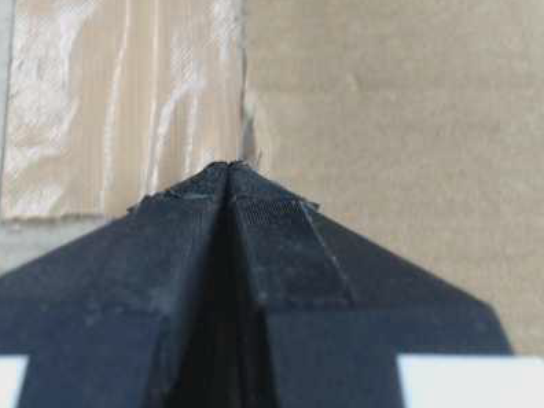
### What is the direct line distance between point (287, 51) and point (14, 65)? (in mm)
Estimated: 48 millimeters.

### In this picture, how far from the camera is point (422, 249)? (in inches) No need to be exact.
Maybe 6 inches.

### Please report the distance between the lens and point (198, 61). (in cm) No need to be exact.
It's about 15 centimeters away.

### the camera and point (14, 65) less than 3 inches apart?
no

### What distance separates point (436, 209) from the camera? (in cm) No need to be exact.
About 14 centimeters from the camera.

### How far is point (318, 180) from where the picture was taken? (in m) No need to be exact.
Its depth is about 0.15 meters.

